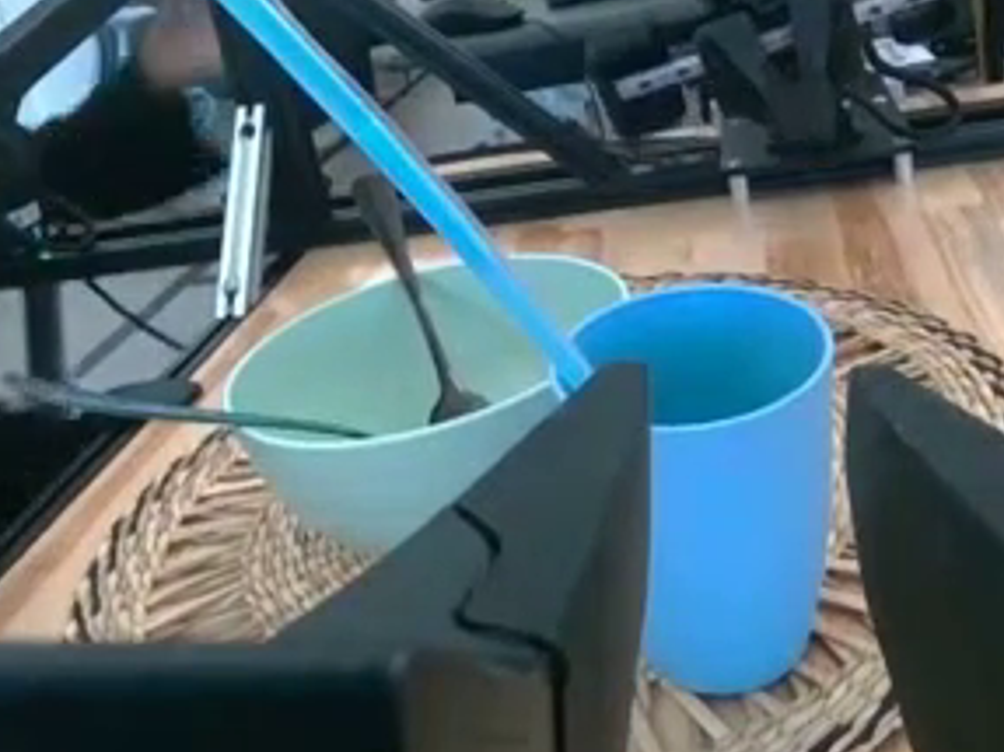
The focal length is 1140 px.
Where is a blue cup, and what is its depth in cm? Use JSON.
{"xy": [729, 344], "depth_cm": 33.9}
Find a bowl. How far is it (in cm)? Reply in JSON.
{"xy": [341, 365], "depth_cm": 45.1}
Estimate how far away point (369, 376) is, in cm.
45.5
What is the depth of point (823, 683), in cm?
32.0
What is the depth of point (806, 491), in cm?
29.6
